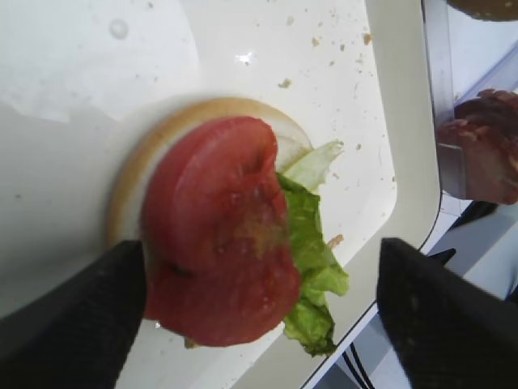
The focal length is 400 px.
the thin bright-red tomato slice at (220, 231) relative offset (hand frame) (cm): left 1.4, up 0.4, forward 1.5
